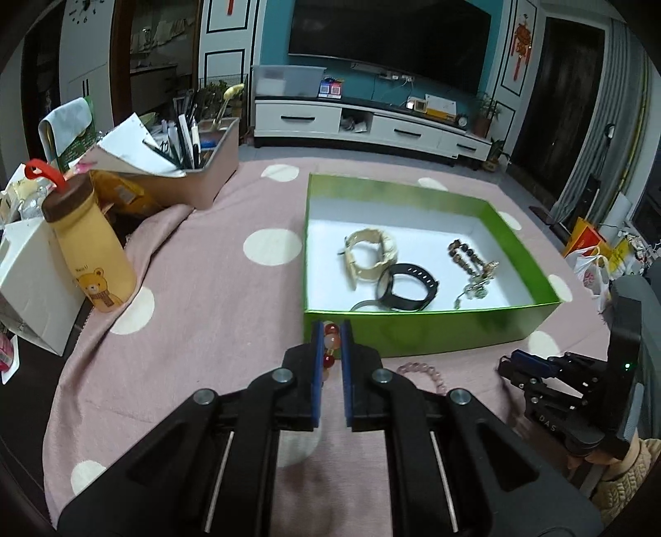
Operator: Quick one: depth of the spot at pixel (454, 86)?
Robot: 1629 mm
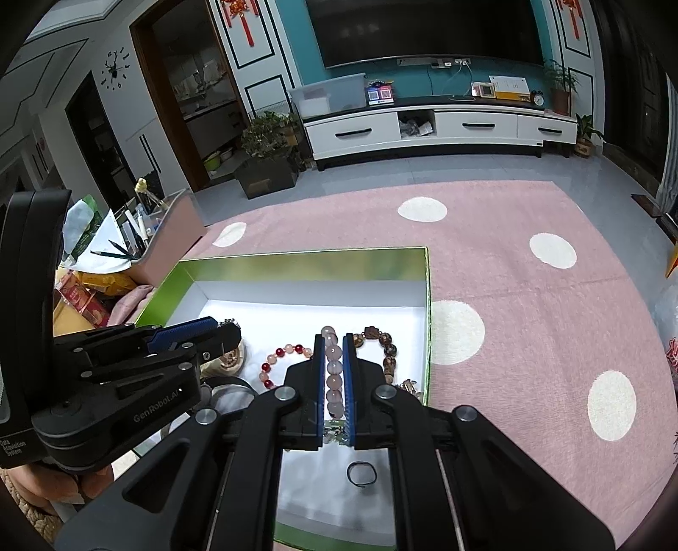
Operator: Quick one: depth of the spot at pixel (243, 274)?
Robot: 259 mm
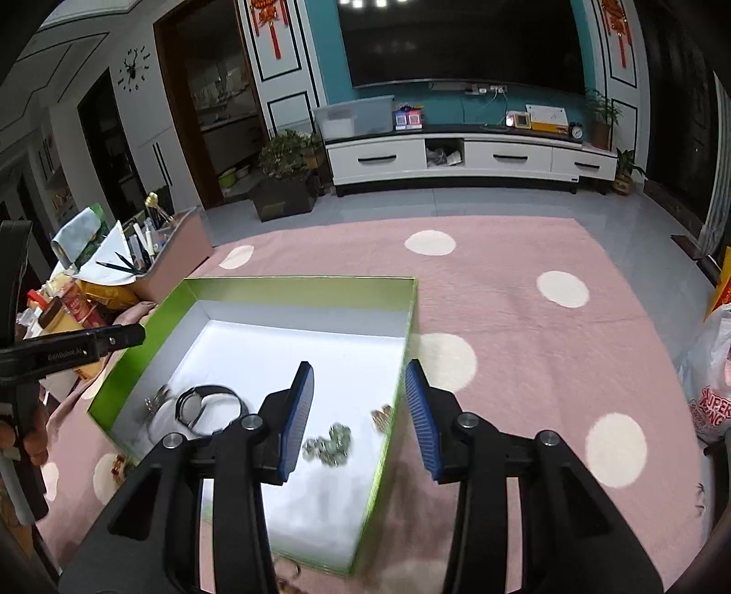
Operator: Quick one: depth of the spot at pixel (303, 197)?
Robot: 1617 mm
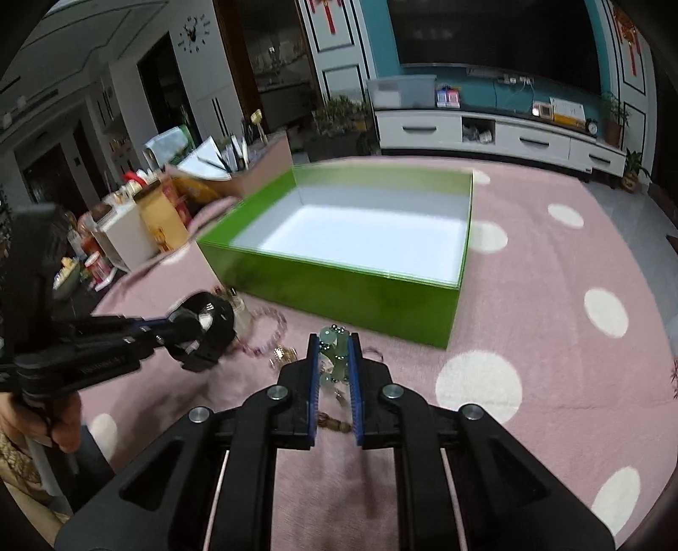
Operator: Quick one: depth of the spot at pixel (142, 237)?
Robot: 417 mm
